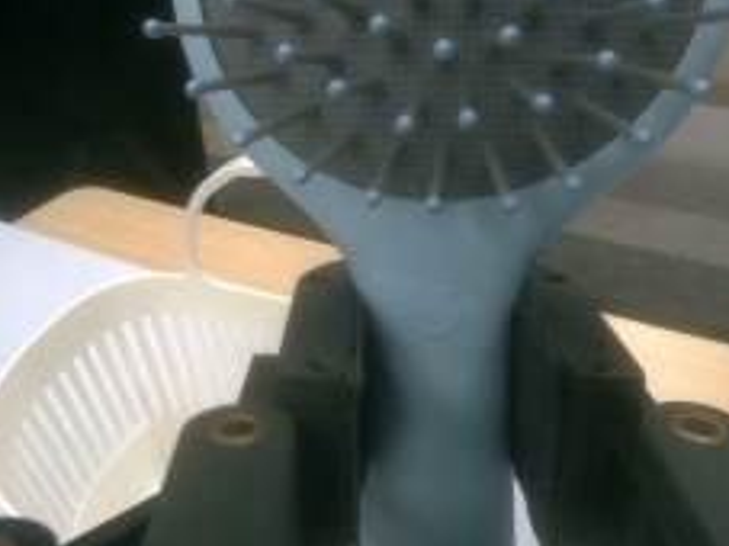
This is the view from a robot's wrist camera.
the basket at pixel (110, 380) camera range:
282 mm
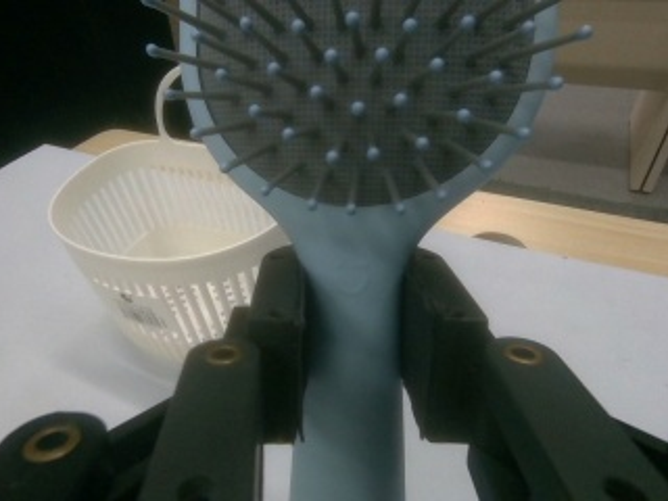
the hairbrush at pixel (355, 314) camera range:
88 mm
